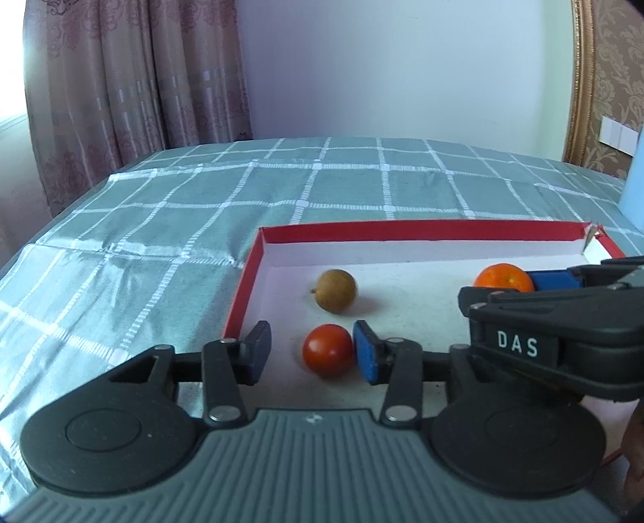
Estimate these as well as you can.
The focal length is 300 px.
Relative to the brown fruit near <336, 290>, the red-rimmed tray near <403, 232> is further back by four centimetres.
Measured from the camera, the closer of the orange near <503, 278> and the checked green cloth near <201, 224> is the orange.
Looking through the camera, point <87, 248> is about twenty-seven centimetres away.
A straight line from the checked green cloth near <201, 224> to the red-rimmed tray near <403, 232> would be nineteen centimetres long.
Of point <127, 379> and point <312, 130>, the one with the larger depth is point <312, 130>.
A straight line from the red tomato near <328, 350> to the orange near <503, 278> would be eleven centimetres long.
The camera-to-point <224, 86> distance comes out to one hundred three centimetres.
